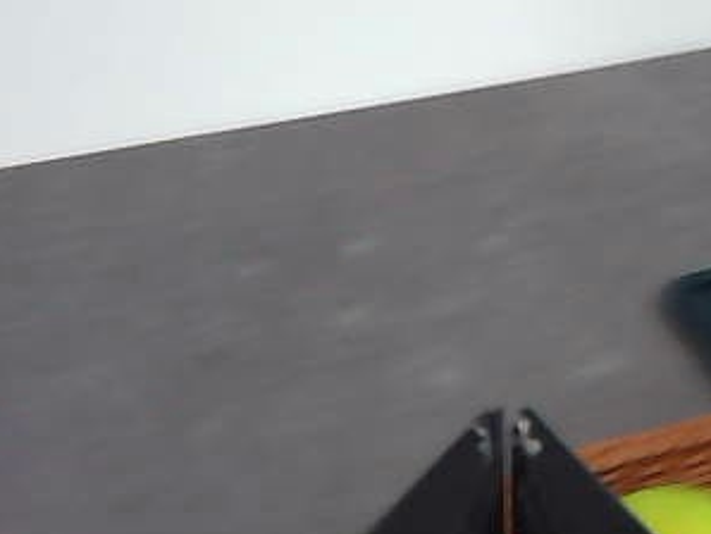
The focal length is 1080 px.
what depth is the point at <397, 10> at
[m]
0.802 metres.
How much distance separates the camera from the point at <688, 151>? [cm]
71.9 centimetres.
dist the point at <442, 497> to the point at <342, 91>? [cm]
74.0 centimetres.
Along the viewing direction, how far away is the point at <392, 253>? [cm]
66.0 centimetres.
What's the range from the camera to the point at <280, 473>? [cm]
51.7 centimetres.
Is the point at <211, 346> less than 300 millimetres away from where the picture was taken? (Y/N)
N.
